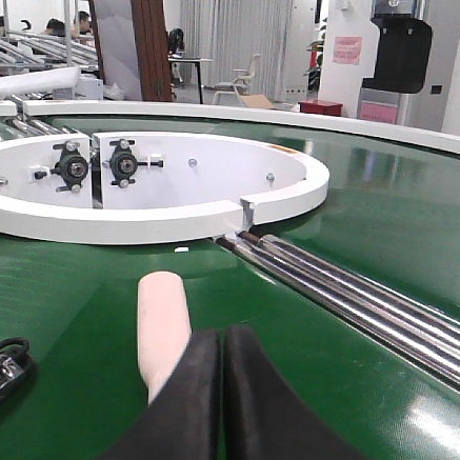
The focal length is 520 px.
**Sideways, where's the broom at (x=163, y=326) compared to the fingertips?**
left by 3.7cm

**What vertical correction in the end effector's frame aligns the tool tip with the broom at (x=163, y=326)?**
down by 11.9cm

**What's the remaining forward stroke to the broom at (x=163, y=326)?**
21.5cm

